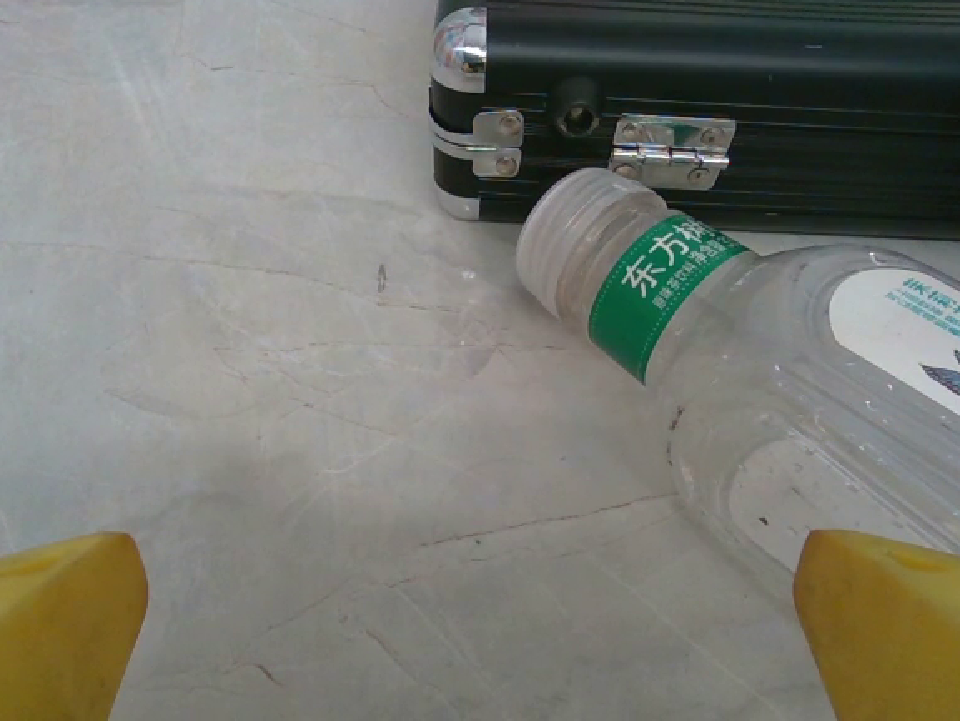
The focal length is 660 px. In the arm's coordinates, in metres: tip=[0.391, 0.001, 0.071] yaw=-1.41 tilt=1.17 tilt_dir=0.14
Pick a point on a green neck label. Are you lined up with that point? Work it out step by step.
Green neck label: pixel (651, 293)
Going straight down, the gripper lands at: (457, 663)
Error right in the picture ≈ 0.042 m
Error up in the picture ≈ 0.066 m
Picture right, in the arm's axes = (cos(yaw), sin(yaw)) = (cos(-1.41), sin(-1.41)) = (0.160, -0.987)
Picture up, in the arm's axes = (-sin(yaw), cos(yaw)) = (0.987, 0.160)
Move = error right × picture right + error up × picture up = 0.042 × (0.160, -0.987) + 0.066 × (0.987, 0.160) = (0.072, -0.031) m
New position = tip + move = (0.391, 0.001) + (0.072, -0.031) = (0.463, -0.030) m
Length of the move = √(0.072² + (-0.031)²) = 0.078 m
Lined up (within 0.02 m)? 0.078 ≥ 0.02, so no
